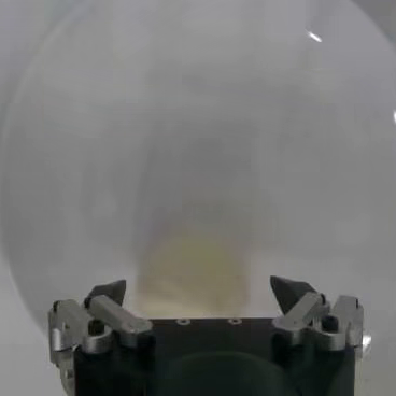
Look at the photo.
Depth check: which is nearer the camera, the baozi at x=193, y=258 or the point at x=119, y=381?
point at x=119, y=381
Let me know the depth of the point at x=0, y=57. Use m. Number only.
0.223
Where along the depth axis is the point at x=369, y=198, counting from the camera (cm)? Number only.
28.7
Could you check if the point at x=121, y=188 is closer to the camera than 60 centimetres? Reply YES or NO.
YES.
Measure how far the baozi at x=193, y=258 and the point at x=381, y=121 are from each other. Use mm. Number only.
177
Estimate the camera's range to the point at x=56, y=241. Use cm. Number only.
22.3
